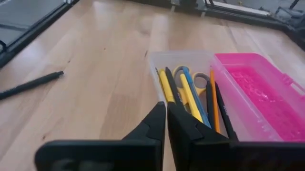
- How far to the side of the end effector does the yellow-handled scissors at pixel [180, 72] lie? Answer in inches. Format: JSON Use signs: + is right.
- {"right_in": 1.7}
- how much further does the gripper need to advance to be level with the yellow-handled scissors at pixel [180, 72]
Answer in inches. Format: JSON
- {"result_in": 7.7}
